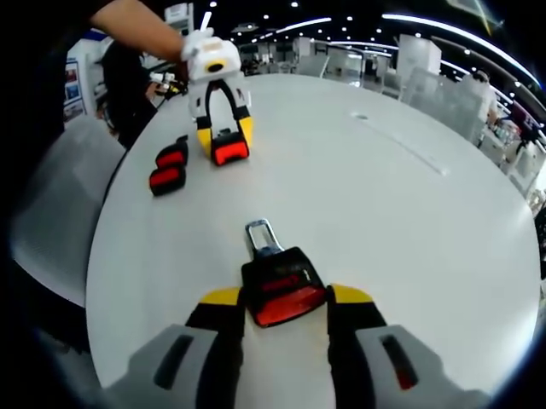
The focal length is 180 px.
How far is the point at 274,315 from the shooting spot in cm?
9.5

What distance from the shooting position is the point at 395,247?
0.15 meters

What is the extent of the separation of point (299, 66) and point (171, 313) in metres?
1.98

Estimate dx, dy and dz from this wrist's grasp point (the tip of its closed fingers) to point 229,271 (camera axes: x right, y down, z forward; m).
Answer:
(-0.046, -0.009, 0.018)

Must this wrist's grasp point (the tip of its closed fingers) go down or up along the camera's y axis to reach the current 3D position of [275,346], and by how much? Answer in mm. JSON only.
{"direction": "down", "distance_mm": 37}

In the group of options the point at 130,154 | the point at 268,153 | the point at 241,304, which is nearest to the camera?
the point at 241,304

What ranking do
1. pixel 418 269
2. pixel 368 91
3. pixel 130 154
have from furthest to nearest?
pixel 368 91 > pixel 130 154 > pixel 418 269

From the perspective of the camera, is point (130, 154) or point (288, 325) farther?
point (130, 154)

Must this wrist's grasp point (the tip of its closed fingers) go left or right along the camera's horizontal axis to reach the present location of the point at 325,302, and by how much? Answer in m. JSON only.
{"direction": "right", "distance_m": 0.027}

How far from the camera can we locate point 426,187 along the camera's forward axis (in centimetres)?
21.1

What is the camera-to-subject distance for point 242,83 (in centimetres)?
22.8

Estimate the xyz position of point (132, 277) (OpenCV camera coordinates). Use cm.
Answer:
(-15.2, 7.1, 13.2)

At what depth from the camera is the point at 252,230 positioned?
0.550ft

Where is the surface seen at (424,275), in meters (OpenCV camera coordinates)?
(0.146, 0.067, 0.127)

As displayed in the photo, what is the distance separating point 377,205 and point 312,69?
1583mm

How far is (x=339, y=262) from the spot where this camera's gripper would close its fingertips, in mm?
56

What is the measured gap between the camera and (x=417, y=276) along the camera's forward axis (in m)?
0.13

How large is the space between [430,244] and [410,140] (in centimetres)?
29.2

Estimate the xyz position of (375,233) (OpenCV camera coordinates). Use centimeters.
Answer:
(10.0, 2.5, 16.4)

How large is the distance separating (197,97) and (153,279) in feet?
0.82

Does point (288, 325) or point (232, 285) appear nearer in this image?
point (288, 325)

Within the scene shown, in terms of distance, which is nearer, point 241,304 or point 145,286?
point 241,304

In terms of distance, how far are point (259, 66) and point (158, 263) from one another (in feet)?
21.29

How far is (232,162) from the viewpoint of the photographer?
255 mm

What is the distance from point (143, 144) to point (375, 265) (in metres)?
0.57

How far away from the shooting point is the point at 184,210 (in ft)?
0.64

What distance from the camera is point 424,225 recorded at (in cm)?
16.6
